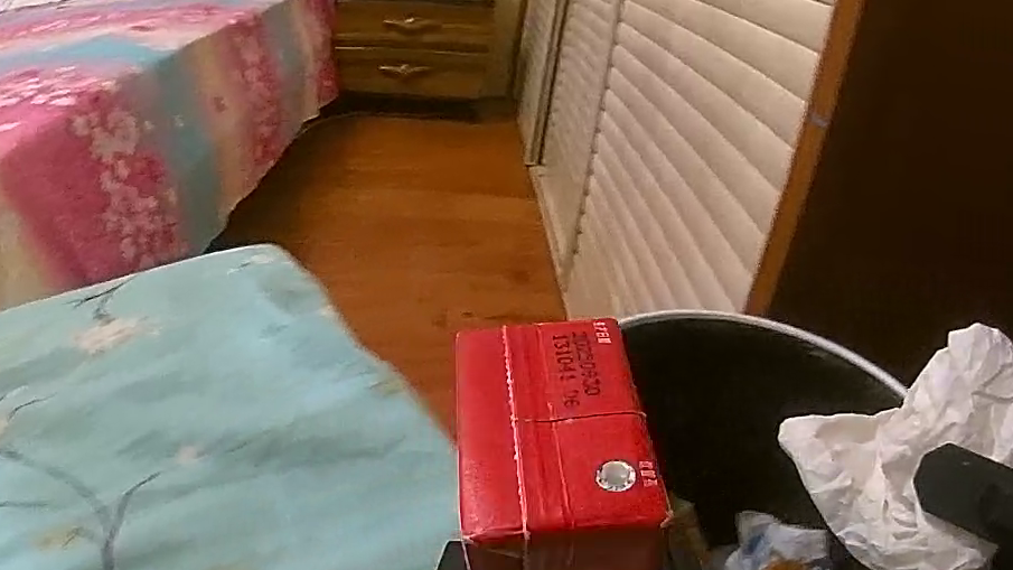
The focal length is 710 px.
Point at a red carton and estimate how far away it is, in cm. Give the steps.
Pixel: (561, 494)
Edges: (462, 528), (667, 509)
Span in pixels = sqrt((667 - 462)^2 + (528 - 509)^2) = 206 px
Real span: about 2.9 cm
Depth = focal length * real span / span in pixels = 710 * 2.9 / 206 = 10.0 cm
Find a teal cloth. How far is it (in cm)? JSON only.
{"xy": [163, 494], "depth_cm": 23.7}
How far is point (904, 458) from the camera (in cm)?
18.9
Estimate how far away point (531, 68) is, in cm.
187.2
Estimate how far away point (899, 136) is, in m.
0.396
